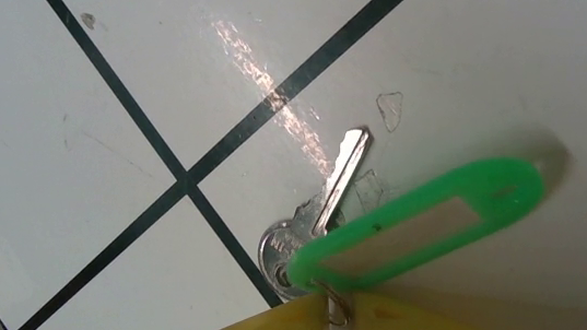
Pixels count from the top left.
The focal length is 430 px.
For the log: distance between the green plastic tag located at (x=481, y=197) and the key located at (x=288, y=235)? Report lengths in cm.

4.2 cm

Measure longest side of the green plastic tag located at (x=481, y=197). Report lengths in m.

0.056 m

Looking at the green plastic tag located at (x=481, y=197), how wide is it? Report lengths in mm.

14 mm

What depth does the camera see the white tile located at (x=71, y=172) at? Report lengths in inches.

4.6 in

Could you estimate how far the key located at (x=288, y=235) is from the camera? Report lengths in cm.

9.6 cm

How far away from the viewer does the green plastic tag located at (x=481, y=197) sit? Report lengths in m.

0.078 m

